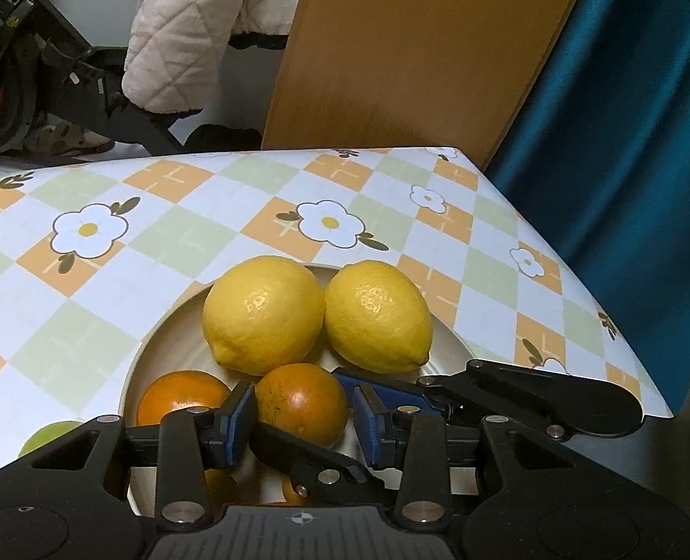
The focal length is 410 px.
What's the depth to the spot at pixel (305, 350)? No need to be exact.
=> 8 in
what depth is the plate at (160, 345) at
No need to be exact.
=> 7 in
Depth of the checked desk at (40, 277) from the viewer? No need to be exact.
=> 8 in
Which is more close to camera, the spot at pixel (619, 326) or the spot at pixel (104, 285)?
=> the spot at pixel (104, 285)
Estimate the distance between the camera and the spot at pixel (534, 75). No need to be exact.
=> 18 in
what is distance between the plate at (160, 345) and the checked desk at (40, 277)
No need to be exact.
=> 4 in
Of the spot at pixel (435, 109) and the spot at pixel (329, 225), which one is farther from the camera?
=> the spot at pixel (435, 109)
